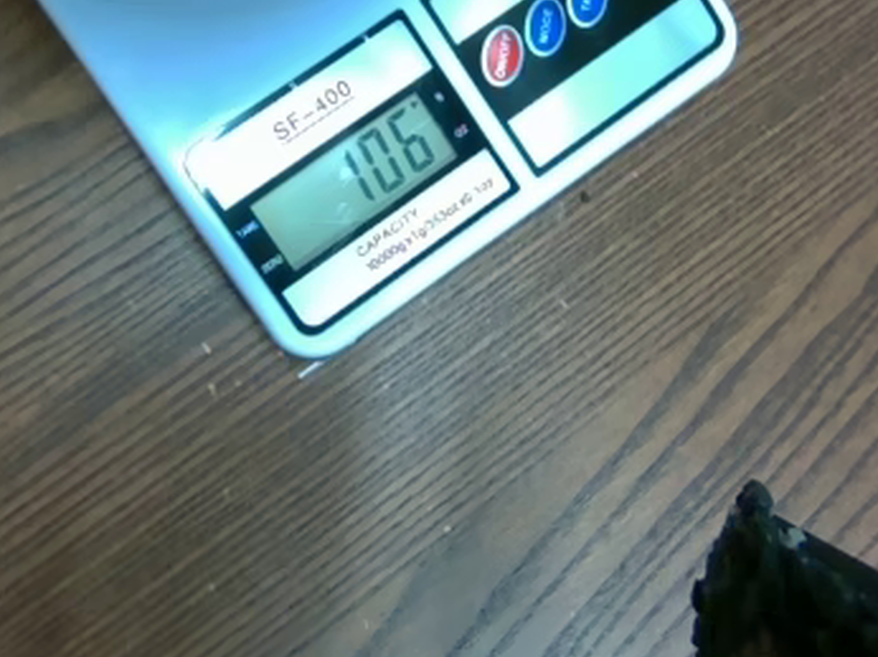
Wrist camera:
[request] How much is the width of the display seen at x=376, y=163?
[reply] ~21 millimeters
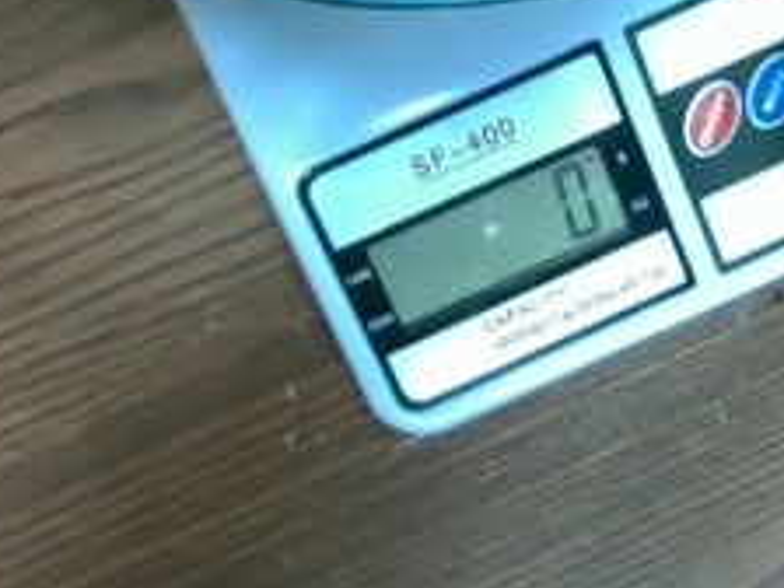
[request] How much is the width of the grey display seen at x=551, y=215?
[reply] ~19 millimeters
